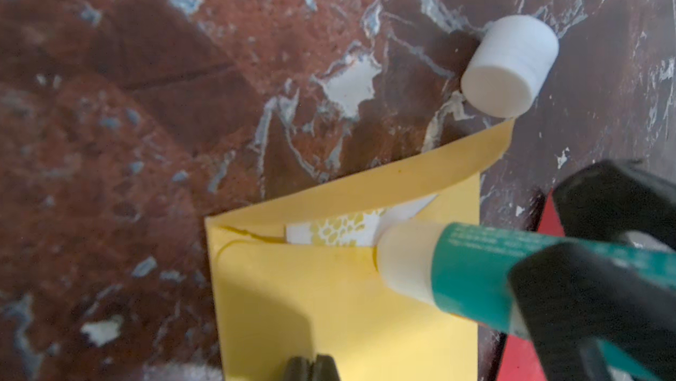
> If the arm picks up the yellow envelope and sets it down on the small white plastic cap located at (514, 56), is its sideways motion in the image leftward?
No.
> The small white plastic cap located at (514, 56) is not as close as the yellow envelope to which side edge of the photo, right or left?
Left.
